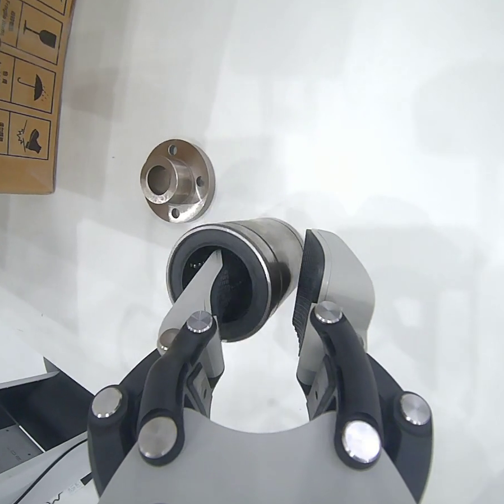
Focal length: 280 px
**Question:** Would you mind estimating how wide the round metal flange is?
**Answer:** 47mm

